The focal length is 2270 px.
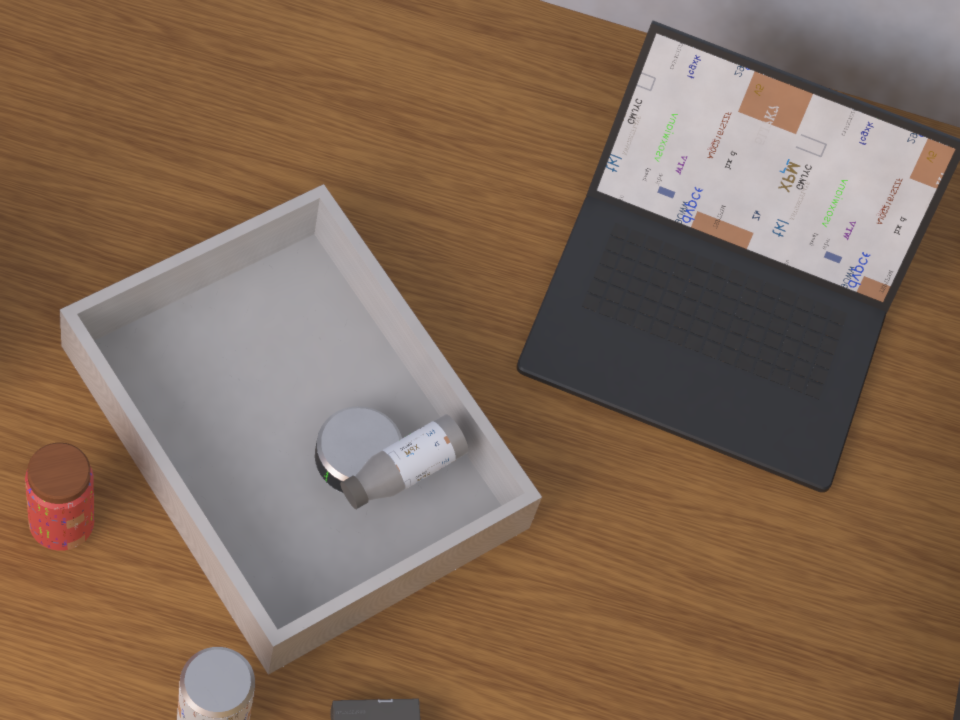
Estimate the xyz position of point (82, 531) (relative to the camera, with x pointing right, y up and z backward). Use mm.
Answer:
(-375, -162, -2141)

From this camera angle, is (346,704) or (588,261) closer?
(346,704)

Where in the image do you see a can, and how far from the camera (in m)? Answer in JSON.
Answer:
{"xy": [216, 686], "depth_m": 1.997}

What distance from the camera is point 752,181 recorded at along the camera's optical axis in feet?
7.77

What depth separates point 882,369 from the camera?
7.834ft

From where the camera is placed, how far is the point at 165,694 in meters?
2.11

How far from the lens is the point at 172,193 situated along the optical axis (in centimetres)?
236.5

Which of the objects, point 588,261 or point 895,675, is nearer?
point 895,675

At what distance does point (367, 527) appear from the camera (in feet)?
7.28

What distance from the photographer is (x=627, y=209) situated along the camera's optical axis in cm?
241.9

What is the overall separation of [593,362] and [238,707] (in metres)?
0.56

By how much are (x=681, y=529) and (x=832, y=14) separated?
594 mm

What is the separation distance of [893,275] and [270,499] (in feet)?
2.29

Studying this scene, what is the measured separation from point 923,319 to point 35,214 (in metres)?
0.94

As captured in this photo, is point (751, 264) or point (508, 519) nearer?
point (508, 519)

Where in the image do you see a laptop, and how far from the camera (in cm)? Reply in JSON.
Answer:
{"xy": [738, 256], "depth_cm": 241.3}

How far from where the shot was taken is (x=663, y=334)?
7.725 feet

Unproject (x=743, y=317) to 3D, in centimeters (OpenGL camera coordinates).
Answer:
(27.6, 4.4, -237.8)

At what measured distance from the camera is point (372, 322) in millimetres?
2324
